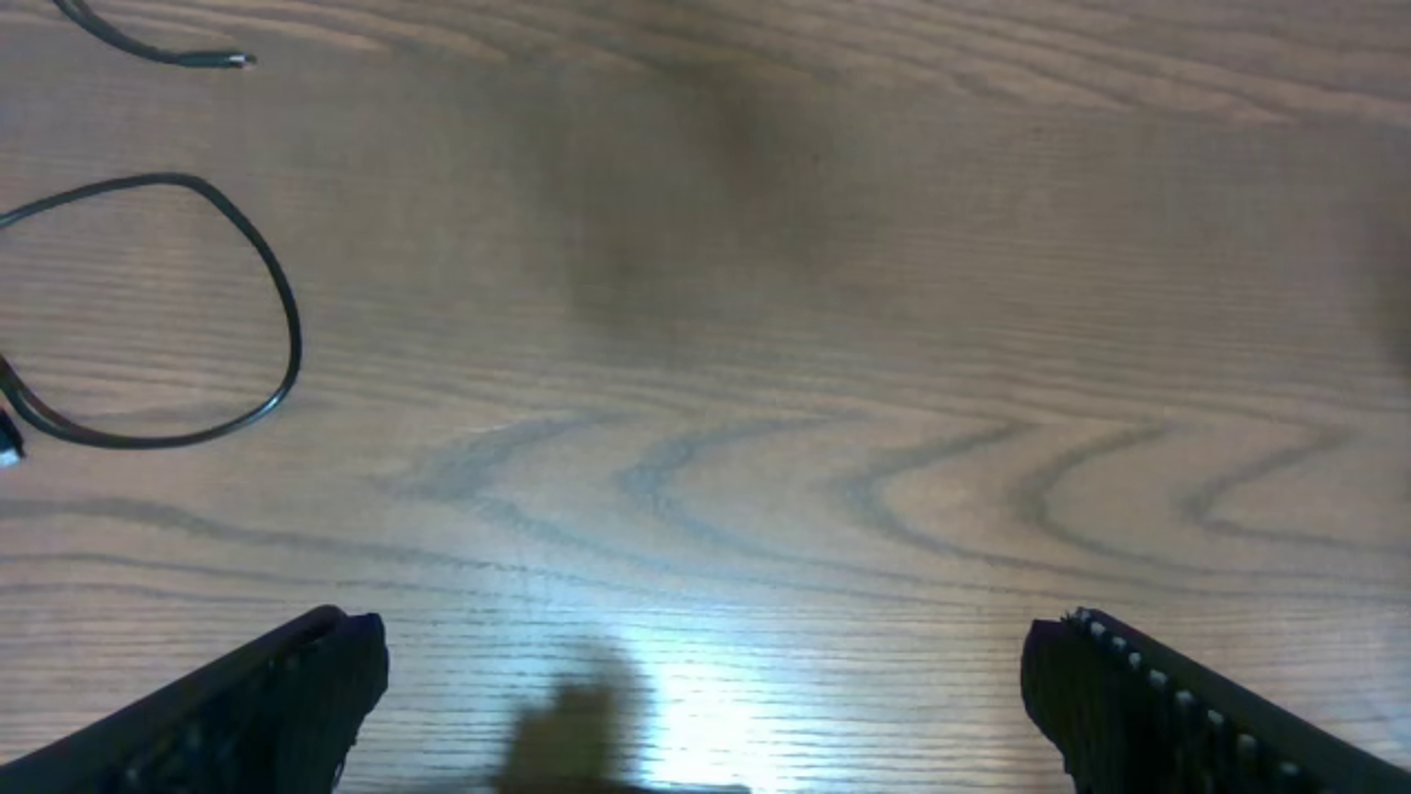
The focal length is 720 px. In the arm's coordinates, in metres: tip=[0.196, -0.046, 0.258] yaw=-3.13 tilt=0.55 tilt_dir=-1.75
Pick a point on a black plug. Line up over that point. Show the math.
Black plug: pixel (12, 442)
Spot straight below the gripper: (646, 510)
Error right in the picture ≈ -0.294 m
Error up in the picture ≈ 0.030 m
Picture right, in the arm's axes = (cos(yaw), sin(yaw)) = (cos(-3.13), sin(-3.13)) = (-1.000, -0.012)
Picture up, in the arm's axes = (-sin(yaw), cos(yaw)) = (0.012, -1.000)
Move = error right * picture right + error up * picture up = -0.294 * (-1.000, -0.012) + 0.030 * (0.012, -1.000) = (0.294, -0.026) m
Target = tip + move = (0.196, -0.046) + (0.294, -0.026) = (0.490, -0.072) m
Distance to move = sqrt(0.294^2 + (-0.026)^2) = 0.295 m
Lined up already (within 0.02 m)? 0.295 >= 0.02, so no
